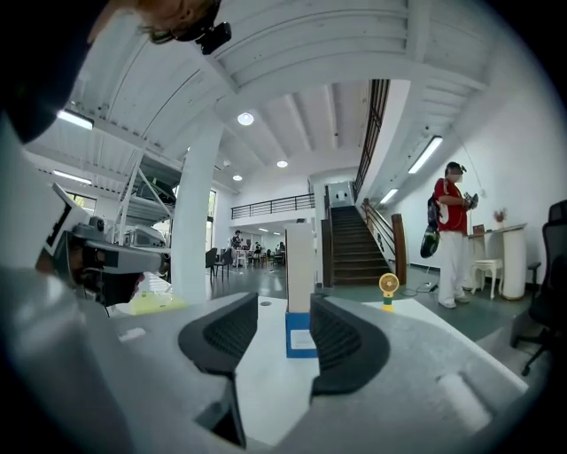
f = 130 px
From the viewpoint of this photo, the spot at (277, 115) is 472 centimetres away.
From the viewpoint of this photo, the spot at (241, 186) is 866 centimetres away.
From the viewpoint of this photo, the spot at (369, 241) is 329 centimetres away.
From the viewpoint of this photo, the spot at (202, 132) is 120 centimetres away.
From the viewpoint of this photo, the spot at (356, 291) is 200 centimetres away.
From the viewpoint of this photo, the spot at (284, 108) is 439 centimetres away.
